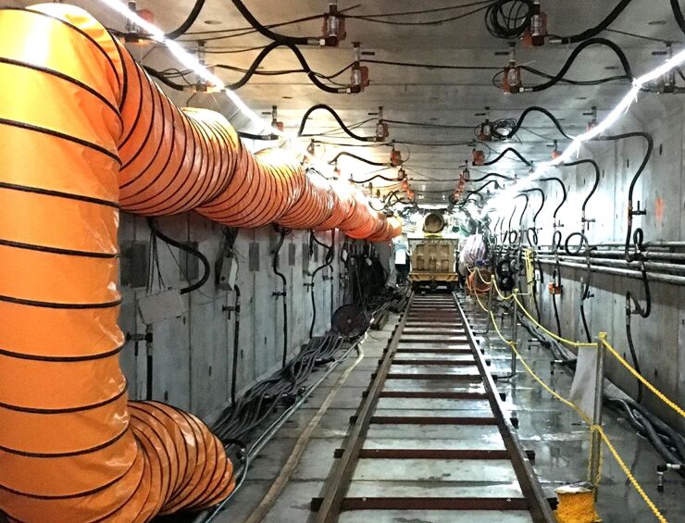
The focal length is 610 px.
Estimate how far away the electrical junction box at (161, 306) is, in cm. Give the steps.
Endpoints: (138, 311), (184, 299)
Physical size ≈ 38.0 cm
Apparent size = √((184 − 138)² + (311 − 299)²) = 48 px
Distance = focal length × physical size ÷ apparent size = 610 × 38.0 ÷ 48 = 482.9 cm
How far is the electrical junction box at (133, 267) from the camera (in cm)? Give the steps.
Endpoints: (134, 239), (134, 288)
Physical size ≈ 39.4 cm
Apparent size = 288 − 239 = 49 px
Distance = focal length × physical size ÷ apparent size = 610 × 39.4 ÷ 49 = 490.5 cm
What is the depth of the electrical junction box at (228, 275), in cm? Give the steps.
Endpoints: (230, 256), (226, 290)
Physical size ≈ 37.2 cm
Apparent size = √((230 − 226)² + (290 − 256)²) = 34 px
Distance = focal length × physical size ÷ apparent size = 610 × 37.2 ÷ 34 = 667.4 cm
